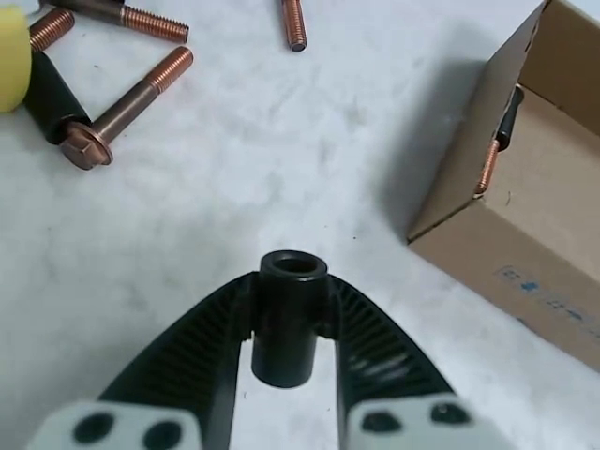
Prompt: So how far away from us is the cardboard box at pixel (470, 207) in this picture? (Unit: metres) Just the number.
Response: 0.155

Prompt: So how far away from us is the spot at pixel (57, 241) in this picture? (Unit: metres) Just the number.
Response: 0.156

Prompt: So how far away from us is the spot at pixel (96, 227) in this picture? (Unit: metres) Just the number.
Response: 0.162

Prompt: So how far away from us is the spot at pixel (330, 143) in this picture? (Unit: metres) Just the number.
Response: 0.207

